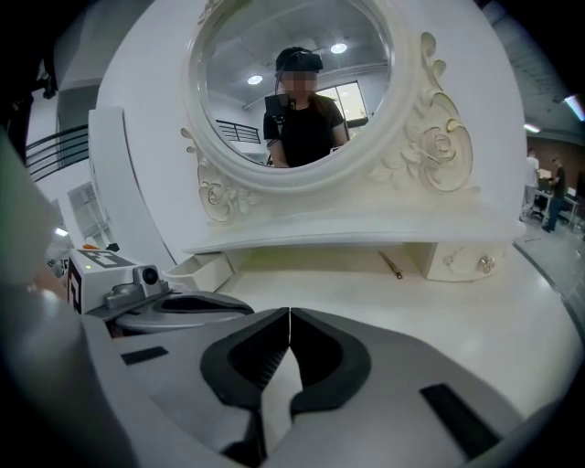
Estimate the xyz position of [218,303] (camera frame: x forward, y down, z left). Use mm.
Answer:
(95, 52, 58)

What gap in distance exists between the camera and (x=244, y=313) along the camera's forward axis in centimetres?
8.8

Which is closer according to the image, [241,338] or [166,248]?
[241,338]

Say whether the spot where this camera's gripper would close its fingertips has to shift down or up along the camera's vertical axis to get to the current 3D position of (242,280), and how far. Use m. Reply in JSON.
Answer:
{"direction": "down", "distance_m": 0.042}

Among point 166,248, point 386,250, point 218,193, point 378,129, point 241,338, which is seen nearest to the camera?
point 241,338

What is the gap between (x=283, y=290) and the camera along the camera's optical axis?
233mm

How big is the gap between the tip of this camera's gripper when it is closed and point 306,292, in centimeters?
12.2

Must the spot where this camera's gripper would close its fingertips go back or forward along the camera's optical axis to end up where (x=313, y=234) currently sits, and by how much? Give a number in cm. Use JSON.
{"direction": "forward", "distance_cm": 8.1}

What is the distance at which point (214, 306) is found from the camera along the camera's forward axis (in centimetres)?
9.4

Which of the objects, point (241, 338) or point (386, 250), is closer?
point (241, 338)

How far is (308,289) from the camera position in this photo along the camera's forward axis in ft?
0.728

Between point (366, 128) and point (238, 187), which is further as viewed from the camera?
point (238, 187)

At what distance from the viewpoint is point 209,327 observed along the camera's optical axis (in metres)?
0.063

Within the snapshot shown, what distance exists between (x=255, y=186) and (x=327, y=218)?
0.514 ft

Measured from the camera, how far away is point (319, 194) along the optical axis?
24.0 cm

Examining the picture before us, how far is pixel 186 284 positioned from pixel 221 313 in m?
0.219

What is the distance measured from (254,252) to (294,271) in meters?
0.140

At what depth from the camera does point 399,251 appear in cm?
22.1

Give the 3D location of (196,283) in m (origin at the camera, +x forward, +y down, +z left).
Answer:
(0.218, 0.088, 0.179)

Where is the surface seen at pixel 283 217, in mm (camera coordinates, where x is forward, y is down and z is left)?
(287, -41, 19)

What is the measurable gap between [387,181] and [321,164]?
115mm

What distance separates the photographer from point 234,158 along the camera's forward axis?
25.7cm

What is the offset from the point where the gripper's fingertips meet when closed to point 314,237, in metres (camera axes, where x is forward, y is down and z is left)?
(0.079, -0.052, -0.037)

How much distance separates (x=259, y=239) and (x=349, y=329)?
0.184 m

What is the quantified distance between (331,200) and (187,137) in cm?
42.3

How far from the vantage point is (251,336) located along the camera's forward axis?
2.46 inches

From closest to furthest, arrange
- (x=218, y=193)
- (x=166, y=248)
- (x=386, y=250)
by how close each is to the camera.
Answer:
(x=386, y=250), (x=218, y=193), (x=166, y=248)
